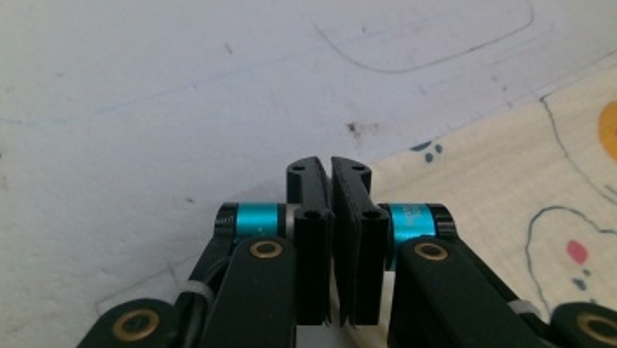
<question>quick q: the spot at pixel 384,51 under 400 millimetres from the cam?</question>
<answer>yep</answer>
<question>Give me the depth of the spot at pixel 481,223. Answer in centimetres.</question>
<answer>Somewhere near 14.0 centimetres.</answer>
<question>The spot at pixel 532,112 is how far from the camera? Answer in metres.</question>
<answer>Roughly 0.178 metres from the viewpoint.</answer>
